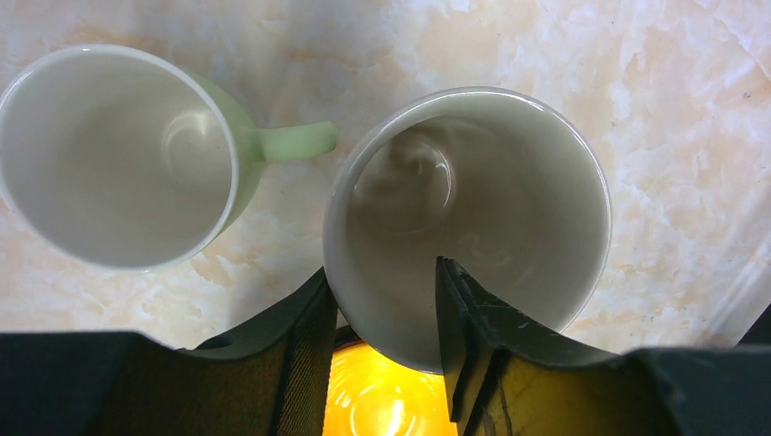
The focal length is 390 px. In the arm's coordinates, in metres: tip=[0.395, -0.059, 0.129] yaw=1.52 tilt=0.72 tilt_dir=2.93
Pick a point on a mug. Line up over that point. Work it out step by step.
Mug: at (137, 152)
Spot straight below the gripper: (370, 226)
Offset right in the picture ≈ -0.126 m
Offset up in the picture ≈ 0.044 m
Picture right, in the arm's axes = (cos(yaw), sin(yaw)) = (cos(1.52), sin(1.52)) = (0.051, 0.999)
Picture up, in the arm's axes = (-sin(yaw), cos(yaw)) = (-0.999, 0.051)
Move = offset right × picture right + offset up × picture up = -0.126 × (0.051, 0.999) + 0.044 × (-0.999, 0.051) = (-0.050, -0.124) m
New position = tip + move = (0.395, -0.059) + (-0.050, -0.124) = (0.345, -0.183) m
Distance to move = √((-0.050)² + (-0.124)²) = 0.134 m
Lined up before the move (within 0.02 m)? 0.134 ≥ 0.02, so no
